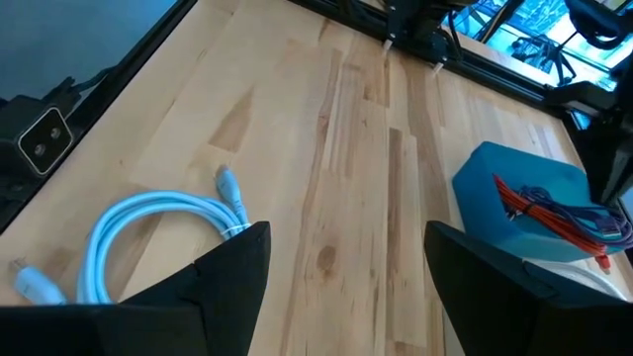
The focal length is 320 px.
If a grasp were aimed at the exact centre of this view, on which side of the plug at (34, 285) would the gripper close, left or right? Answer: Right
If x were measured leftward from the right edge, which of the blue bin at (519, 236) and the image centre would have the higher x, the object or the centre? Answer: The centre
